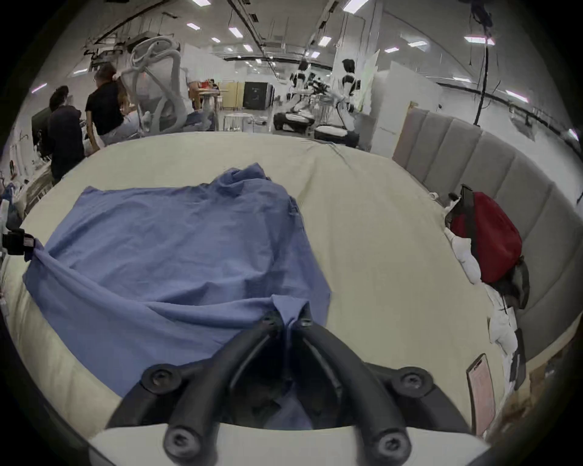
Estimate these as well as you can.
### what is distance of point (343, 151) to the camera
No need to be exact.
Approximately 70 cm.

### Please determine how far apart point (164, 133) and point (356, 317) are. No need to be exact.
Roughly 136 cm.

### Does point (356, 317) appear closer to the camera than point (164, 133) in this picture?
Yes

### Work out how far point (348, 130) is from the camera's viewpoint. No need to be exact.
229 cm from the camera.

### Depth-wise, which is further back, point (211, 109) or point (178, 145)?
Point (211, 109) is more distant.

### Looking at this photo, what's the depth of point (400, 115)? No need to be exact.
Close to 194 cm.

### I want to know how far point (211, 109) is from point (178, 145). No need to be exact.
About 90 cm, straight-line.

